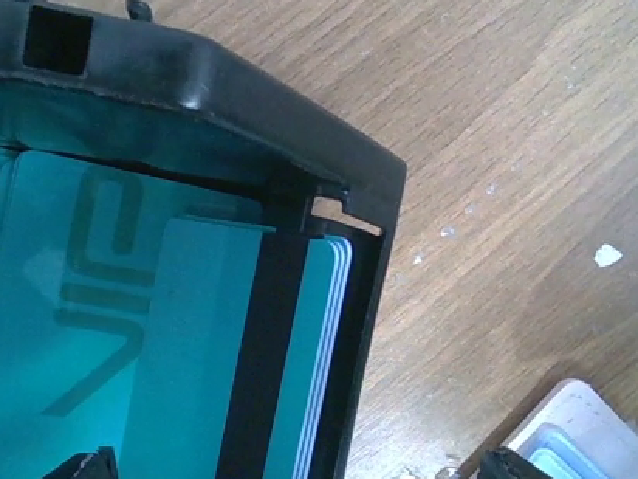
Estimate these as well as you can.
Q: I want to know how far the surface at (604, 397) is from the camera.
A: Approx. 164 millimetres.
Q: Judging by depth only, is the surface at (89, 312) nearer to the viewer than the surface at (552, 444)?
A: Yes.
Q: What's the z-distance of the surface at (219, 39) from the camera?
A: Approx. 148 millimetres.
